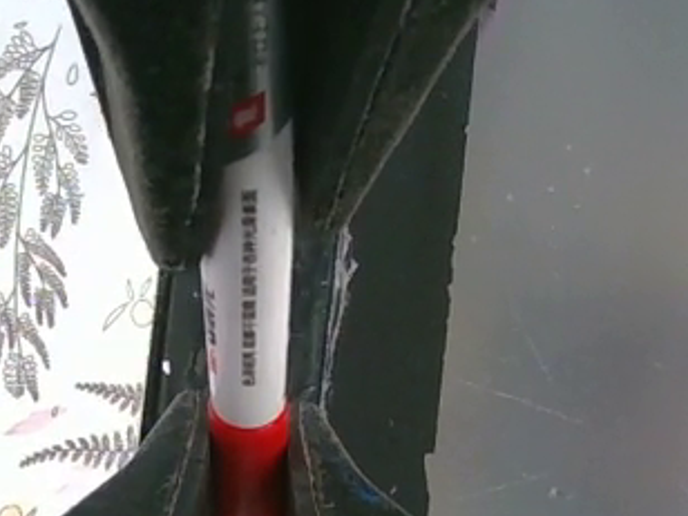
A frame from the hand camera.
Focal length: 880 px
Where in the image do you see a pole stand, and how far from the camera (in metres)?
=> I can't find the pole stand in this picture.
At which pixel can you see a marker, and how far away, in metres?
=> column 251, row 329, 0.10 meters
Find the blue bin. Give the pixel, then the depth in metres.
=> I don't see a blue bin.
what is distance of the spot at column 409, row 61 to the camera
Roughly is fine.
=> about 0.07 meters
